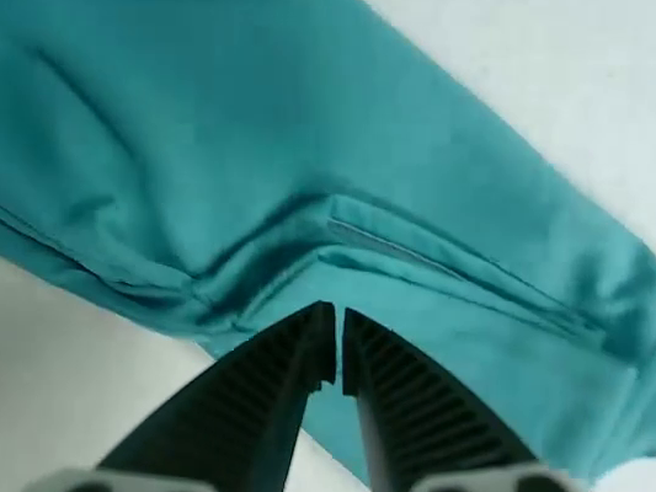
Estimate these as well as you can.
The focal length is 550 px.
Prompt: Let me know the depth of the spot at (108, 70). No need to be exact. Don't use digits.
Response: Eighteen centimetres.

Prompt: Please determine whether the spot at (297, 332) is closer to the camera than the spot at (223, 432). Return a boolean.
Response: False

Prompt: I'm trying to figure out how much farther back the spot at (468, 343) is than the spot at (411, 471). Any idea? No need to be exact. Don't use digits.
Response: Eleven centimetres.

